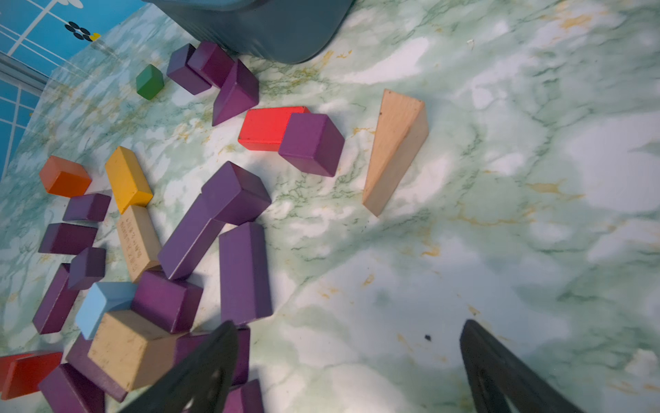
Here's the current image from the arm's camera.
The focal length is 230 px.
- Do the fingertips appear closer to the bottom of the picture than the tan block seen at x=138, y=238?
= yes
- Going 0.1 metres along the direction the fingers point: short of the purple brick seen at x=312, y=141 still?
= no
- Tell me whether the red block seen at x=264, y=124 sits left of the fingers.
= yes
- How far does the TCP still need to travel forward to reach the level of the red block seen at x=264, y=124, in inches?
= 4.9
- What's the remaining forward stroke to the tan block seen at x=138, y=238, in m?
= 0.104
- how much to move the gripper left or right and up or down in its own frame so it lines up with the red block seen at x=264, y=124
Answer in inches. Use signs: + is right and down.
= [-2.5, -2.3]
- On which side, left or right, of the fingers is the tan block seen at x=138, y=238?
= left
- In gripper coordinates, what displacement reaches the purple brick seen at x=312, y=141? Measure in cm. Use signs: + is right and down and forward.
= [-1.9, -5.6, 7.8]
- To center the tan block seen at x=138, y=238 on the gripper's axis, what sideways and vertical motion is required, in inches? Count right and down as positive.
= [-7.1, 1.2]
